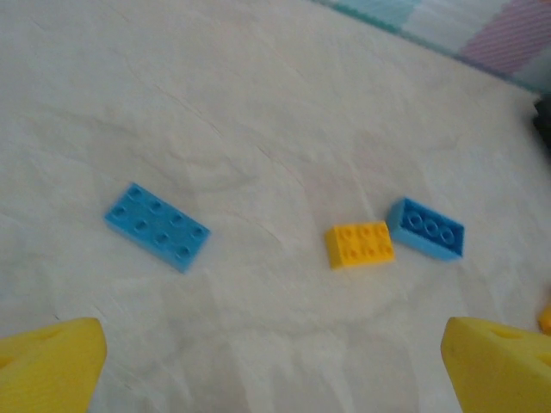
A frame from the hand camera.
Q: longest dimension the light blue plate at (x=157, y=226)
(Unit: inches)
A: 2.4 inches
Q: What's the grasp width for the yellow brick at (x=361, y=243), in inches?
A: 1.3 inches
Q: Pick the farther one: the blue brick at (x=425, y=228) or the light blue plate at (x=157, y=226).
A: the blue brick
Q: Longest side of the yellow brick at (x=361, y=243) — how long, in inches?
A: 2.0 inches
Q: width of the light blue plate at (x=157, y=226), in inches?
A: 1.3 inches
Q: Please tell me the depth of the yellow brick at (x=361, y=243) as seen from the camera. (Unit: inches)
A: 10.3 inches
